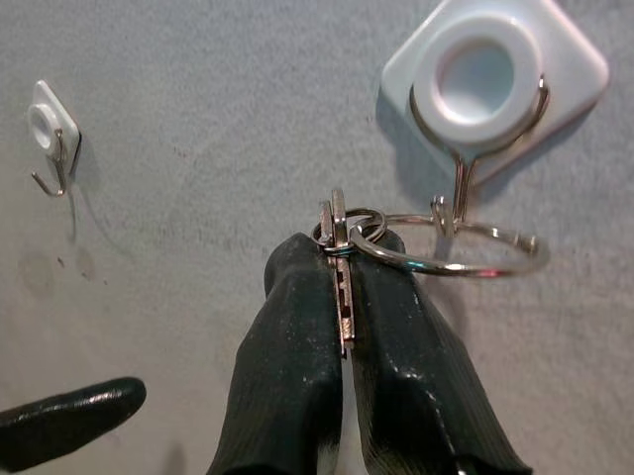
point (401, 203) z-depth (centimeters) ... 12.4
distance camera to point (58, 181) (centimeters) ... 23.9
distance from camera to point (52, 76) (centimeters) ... 20.5
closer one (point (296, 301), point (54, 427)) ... point (296, 301)
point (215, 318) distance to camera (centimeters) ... 19.7
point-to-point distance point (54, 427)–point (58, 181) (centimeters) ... 13.5
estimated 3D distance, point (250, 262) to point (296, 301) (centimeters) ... 10.7
